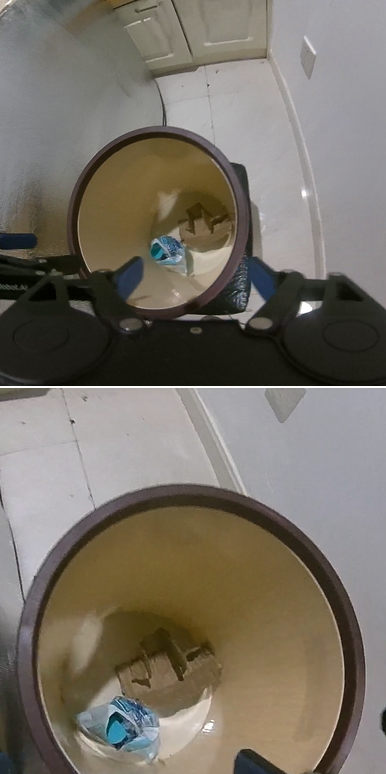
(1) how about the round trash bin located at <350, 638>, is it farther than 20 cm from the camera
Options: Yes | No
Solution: Yes
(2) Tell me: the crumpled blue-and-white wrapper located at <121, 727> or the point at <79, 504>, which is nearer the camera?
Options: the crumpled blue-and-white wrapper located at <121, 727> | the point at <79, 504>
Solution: the crumpled blue-and-white wrapper located at <121, 727>
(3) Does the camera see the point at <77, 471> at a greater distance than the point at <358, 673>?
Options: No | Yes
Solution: Yes
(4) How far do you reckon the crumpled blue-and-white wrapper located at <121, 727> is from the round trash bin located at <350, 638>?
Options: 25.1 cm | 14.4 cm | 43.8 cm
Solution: 25.1 cm
